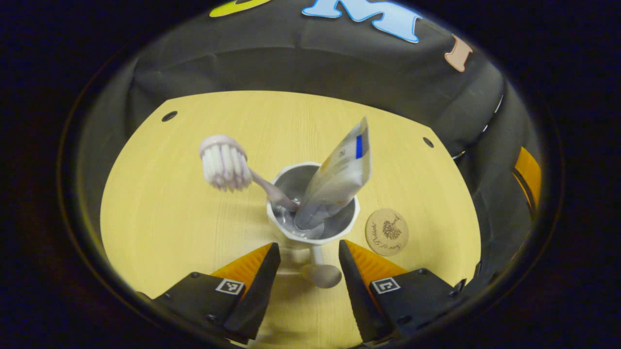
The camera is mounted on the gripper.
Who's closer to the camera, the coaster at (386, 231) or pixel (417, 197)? the coaster at (386, 231)
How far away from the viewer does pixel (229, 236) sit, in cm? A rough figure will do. 20 centimeters
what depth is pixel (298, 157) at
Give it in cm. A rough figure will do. 30 centimeters
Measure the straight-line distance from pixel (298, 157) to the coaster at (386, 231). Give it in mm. 237 millimeters
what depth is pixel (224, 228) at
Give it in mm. 204 millimeters
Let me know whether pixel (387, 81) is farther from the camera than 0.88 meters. no
